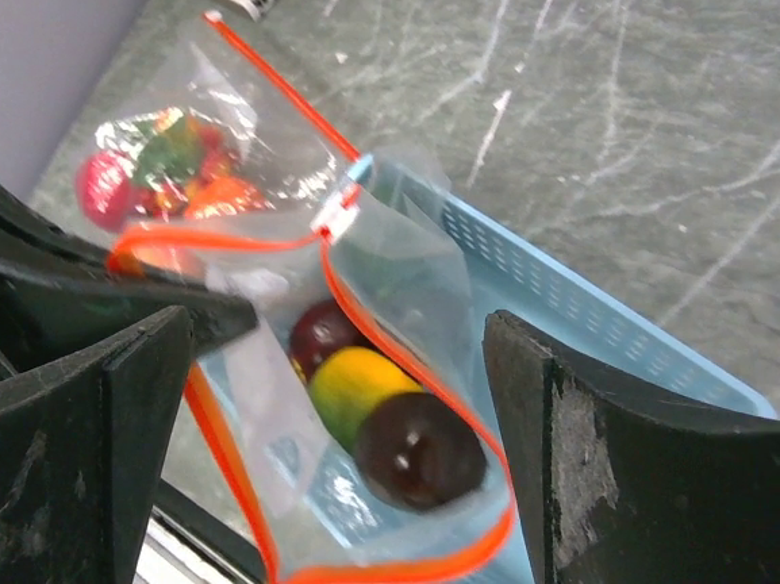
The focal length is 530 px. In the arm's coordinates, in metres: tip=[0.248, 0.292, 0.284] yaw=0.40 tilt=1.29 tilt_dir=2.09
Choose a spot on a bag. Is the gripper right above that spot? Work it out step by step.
Bag: at (246, 415)
Going straight down, the gripper lands at: (492, 411)
Offset right in the image ≈ -0.076 m
Offset up in the image ≈ -0.018 m
Image right, in the arm's axes = (cos(yaw), sin(yaw)) = (cos(0.40), sin(0.40)) = (0.921, 0.389)
Image up, in the arm's axes = (-sin(yaw), cos(yaw)) = (-0.389, 0.921)
Move = offset right × image right + offset up × image up = -0.076 × (0.921, 0.389) + (-0.018) × (-0.389, 0.921) = (-0.063, -0.046) m
Goal = tip + move = (0.248, 0.292) + (-0.063, -0.046) = (0.185, 0.246) m
Distance to move = √((-0.063)² + (-0.046)²) = 0.078 m
Lined up (within 0.02 m)? 0.078 ≥ 0.02, so no
